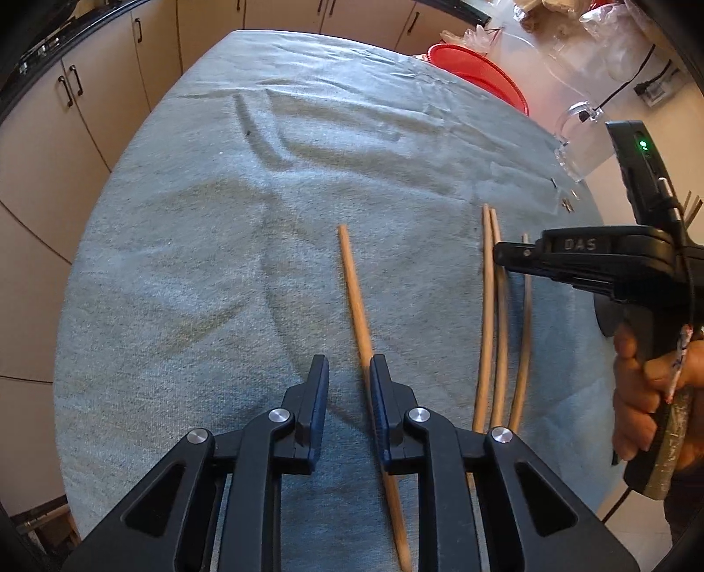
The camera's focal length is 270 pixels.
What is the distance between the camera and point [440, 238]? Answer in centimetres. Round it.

19 centimetres.

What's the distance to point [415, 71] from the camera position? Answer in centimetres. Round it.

29 centimetres.

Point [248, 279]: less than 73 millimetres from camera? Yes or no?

No.

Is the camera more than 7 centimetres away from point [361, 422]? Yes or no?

Yes.

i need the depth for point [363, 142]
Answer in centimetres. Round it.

20 centimetres.

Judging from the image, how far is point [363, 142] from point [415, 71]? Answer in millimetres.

231 millimetres.

